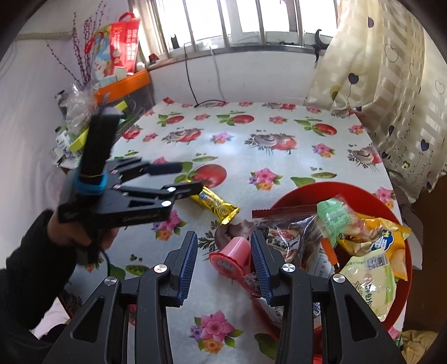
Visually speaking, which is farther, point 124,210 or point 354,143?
point 354,143

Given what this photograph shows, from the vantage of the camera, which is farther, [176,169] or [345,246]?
[176,169]

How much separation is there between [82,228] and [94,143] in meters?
0.085

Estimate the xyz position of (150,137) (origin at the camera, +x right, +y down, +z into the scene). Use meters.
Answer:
(-0.226, -0.167, 0.489)

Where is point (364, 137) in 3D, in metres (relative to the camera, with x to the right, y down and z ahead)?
(0.373, -0.139, 0.325)

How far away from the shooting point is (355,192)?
18.8 centimetres

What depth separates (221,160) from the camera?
1.155 ft

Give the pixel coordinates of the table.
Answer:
[237,140]

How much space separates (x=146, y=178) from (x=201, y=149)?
0.140 m

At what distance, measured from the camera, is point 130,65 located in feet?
1.776

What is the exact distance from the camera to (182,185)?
19.9 centimetres

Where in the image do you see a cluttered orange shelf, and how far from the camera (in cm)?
(123, 84), 52.5 cm

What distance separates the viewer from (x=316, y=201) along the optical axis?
0.212 metres

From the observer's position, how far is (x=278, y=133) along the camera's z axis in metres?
0.396

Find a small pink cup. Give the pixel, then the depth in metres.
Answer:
[232, 256], 0.174 metres

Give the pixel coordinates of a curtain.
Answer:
[391, 84]

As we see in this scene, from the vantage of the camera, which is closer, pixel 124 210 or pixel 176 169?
pixel 124 210

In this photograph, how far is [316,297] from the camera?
0.204ft

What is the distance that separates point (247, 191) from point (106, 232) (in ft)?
0.725

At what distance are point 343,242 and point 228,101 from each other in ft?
2.200

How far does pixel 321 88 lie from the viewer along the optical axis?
439mm

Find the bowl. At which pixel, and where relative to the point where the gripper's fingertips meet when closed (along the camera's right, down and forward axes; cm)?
(307, 190), offset (10.9, -3.6, 7.6)
